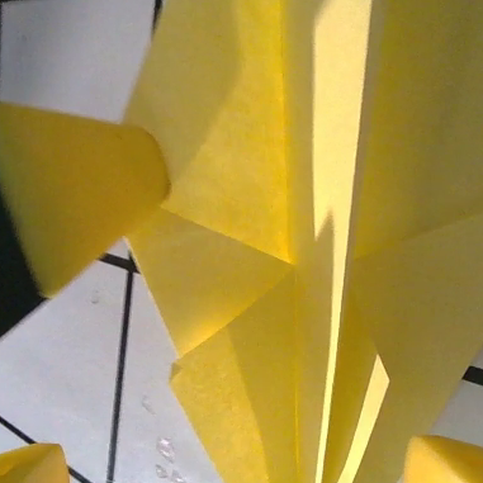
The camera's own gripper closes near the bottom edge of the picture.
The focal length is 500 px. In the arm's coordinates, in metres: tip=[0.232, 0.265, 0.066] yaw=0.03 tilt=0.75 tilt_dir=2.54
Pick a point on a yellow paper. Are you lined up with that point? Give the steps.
Yellow paper: pixel (372, 186)
Spot straight below the gripper: (355, 395)
Gap right in the picture ≈ 0.011 m
Gap up in the picture ≈ 0.056 m
Picture right, in the arm's axes = (cos(yaw), sin(yaw)) = (cos(0.03), sin(0.03)) = (1.000, 0.030)
Picture up, in the arm's axes = (-sin(yaw), cos(yaw)) = (-0.030, 1.000)
Move = gap right × picture right + gap up × picture up = 0.011 × (1.000, 0.030) + 0.056 × (-0.030, 1.000) = (0.009, 0.056) m
Goal = tip + move = (0.232, 0.265) + (0.009, 0.056) = (0.241, 0.321) m
Distance to move = √(0.009² + 0.056²) = 0.057 m
Lined up (within 0.02 m)? 0.057 ≥ 0.02, so no
